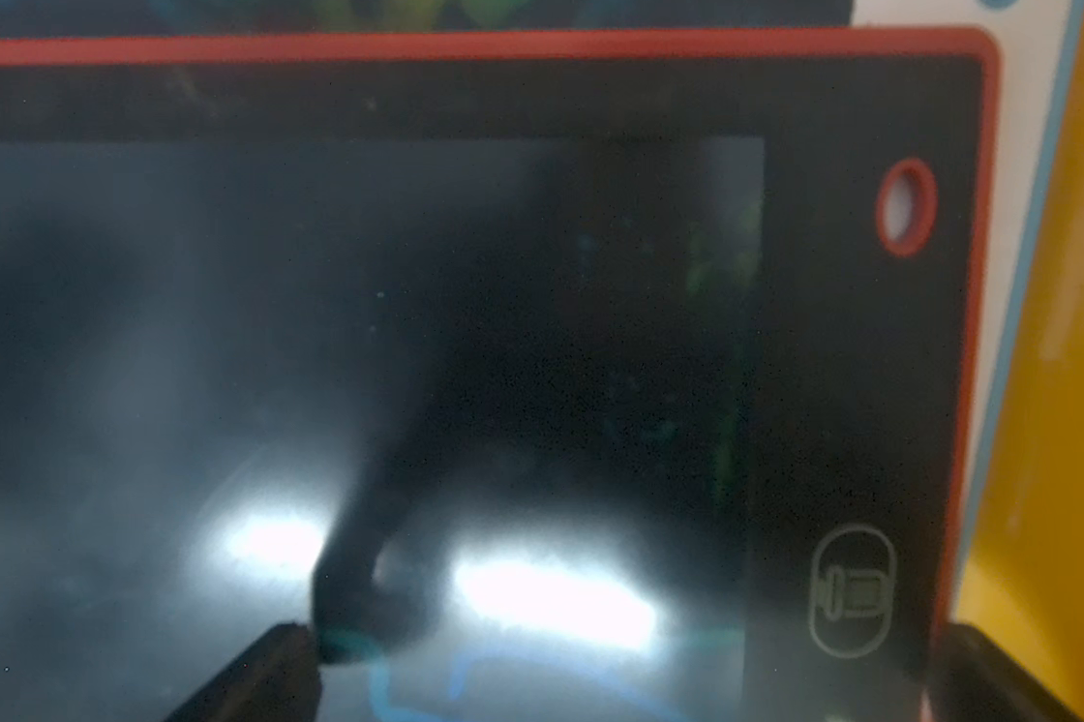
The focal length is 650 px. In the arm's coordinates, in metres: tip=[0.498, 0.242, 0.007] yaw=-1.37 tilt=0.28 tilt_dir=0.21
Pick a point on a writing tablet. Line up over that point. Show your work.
Writing tablet: at (512, 323)
Spot straight below the gripper: (636, 633)
Error right in the image ≈ -0.017 m
Error up in the image ≈ 0.046 m
Image right, in the arm's axes = (cos(yaw), sin(yaw)) = (cos(-1.37), sin(-1.37)) = (0.199, -0.980)
Image up, in the arm's axes = (-sin(yaw), cos(yaw)) = (0.980, 0.199)
Move = error right · image right + error up · image up = -0.017 · (0.199, -0.980) + 0.046 · (0.980, 0.199) = (0.042, 0.026) m
Goal = tip + move = (0.498, 0.242) + (0.042, 0.026) = (0.540, 0.268) m
Distance to move = √(0.042² + 0.026²) = 0.049 m
Lined up before the move (within 0.02 m)? 0.049 ≥ 0.02, so no
